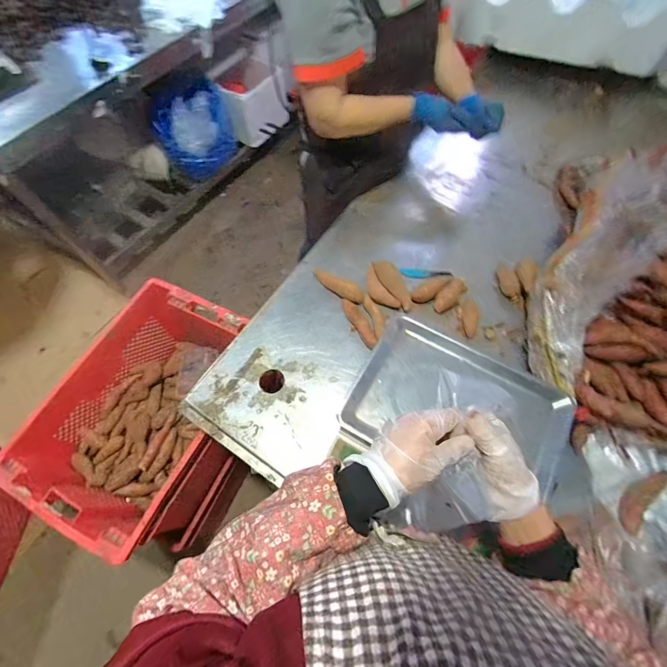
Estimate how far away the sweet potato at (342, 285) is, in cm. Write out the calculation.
Edge pixels: (314, 275), (364, 295)
True size ≈ 12.1 cm
Size in pixels = sqrt((364 - 314)^2 + (295 - 275)^2) = 54 px
Focal length ≈ 360 px
Distance from the camera = focal length * true size / size in pixels = 360 * 12.1 / 54 = 80.7 cm
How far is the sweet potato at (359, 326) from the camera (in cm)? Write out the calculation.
Edge pixels: (342, 299), (374, 346)
True size ≈ 12.0 cm
Size in pixels = sqrt((374 - 342)^2 + (346 - 299)^2) = 57 px
Distance from the camera = focal length * true size / size in pixels = 360 * 12.0 / 57 = 75.8 cm
